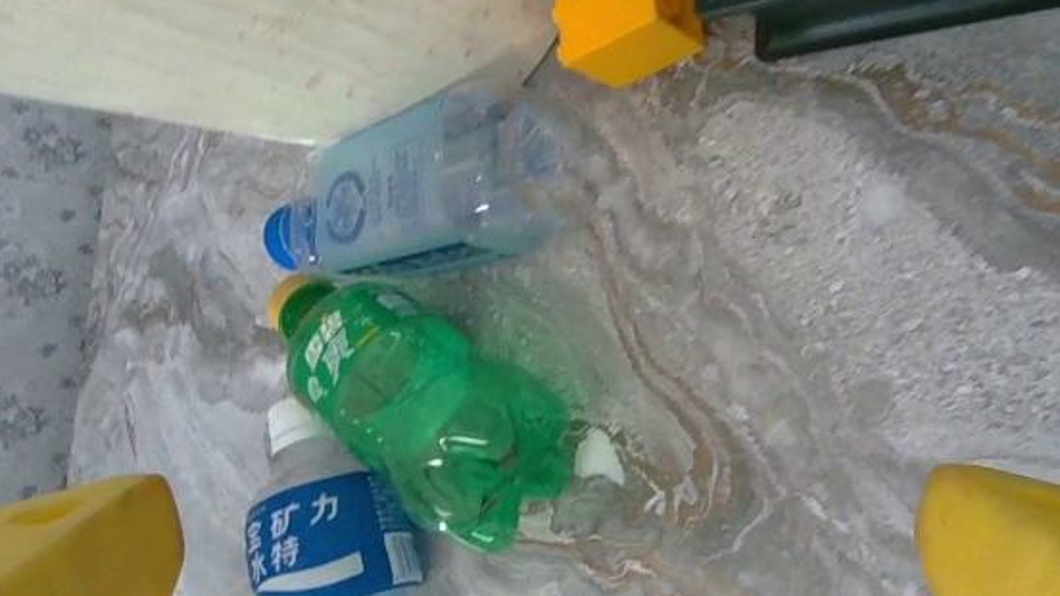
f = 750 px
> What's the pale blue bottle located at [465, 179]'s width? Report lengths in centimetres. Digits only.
6.1
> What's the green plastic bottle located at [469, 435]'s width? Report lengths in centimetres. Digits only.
5.5
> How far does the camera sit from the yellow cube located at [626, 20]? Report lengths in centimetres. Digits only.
24.1
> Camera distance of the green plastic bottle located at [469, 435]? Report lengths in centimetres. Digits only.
23.4
